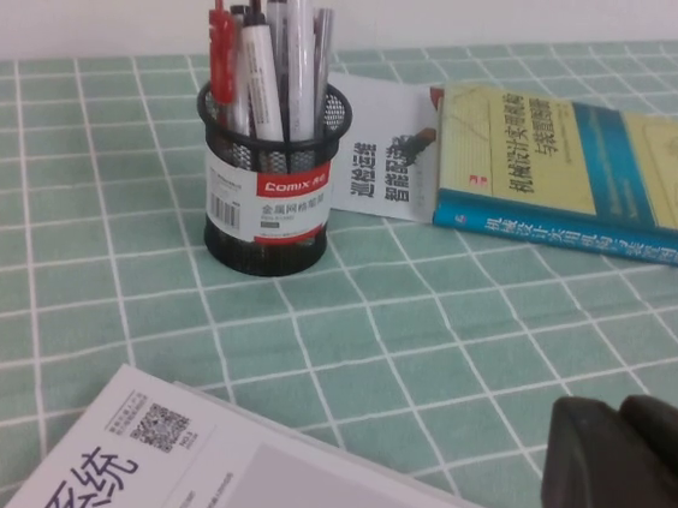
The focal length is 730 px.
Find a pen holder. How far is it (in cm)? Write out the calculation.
Location: (269, 189)
Opposite edges: (206, 179), (330, 181)
Apparent span = sqrt((330 - 206)^2 + (181 - 179)^2) = 124 px
True span ≈ 7.6 cm
Depth = focal length * true span / apparent span = 730 * 7.6 / 124 = 44.7 cm
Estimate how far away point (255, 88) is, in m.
0.41
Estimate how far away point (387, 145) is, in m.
0.61
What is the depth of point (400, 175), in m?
0.58
